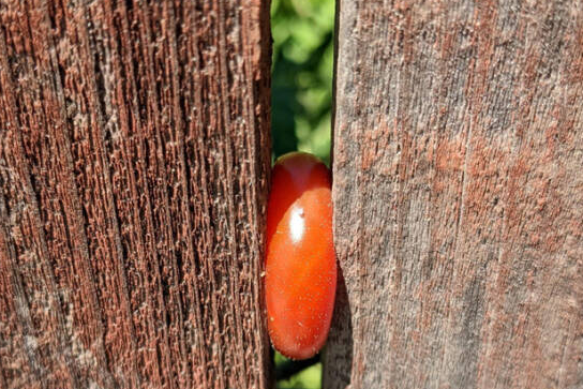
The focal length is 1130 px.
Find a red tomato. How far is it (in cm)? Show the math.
Location: (300, 255)
Opposite edges: (298, 152), (298, 358)
Apparent size = 358 - 152 = 206 px
Real size ≈ 3.1 cm
Depth = focal length × real size / apparent size = 1130 × 3.1 / 206 = 17.0 cm
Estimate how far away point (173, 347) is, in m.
0.18
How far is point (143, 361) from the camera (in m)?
0.18
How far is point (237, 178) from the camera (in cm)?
16.2
